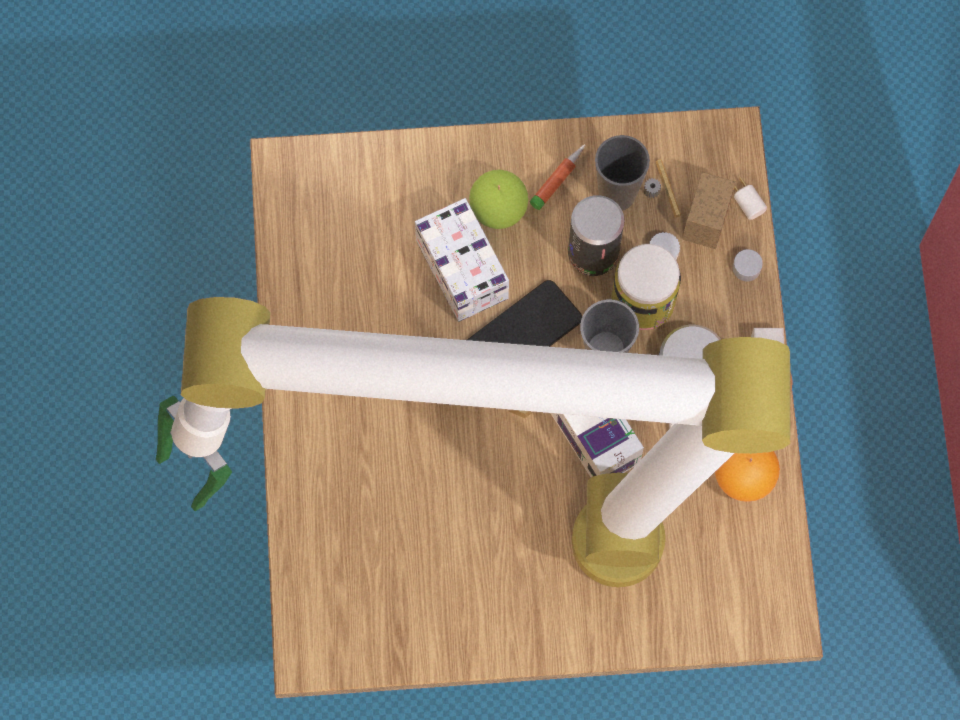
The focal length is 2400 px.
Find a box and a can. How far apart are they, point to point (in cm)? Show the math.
Box: pixel (708, 210), depth ≈ 303.5 cm
Can: pixel (595, 235), depth ≈ 296.9 cm
Offset across the image ≈ 15.0 cm
Depth offset = 303.5 - 296.9 = 6.6 cm
Total distance = sqrt(offset across the image^2 + depth offset^2) = sqrt(15.0^2 + 6.6^2) = 16.4 cm
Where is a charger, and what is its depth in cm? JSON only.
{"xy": [749, 201], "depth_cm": 309.2}
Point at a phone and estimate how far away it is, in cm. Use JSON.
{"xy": [533, 319], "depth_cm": 305.6}
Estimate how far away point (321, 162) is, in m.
3.13
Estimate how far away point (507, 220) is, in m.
3.06
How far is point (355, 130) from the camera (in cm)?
380.2
